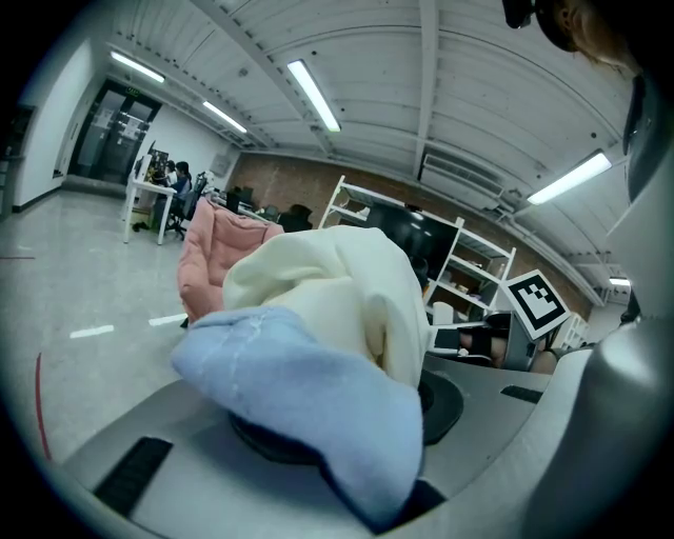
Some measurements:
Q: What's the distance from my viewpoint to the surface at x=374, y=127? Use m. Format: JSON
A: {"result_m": 1.99}
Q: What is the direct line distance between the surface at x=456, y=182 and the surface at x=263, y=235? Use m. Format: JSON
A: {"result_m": 2.74}
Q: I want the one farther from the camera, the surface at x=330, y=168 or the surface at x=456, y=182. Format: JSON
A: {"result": "surface at x=330, y=168"}
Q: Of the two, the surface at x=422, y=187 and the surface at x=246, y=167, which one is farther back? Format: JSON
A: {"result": "surface at x=246, y=167"}
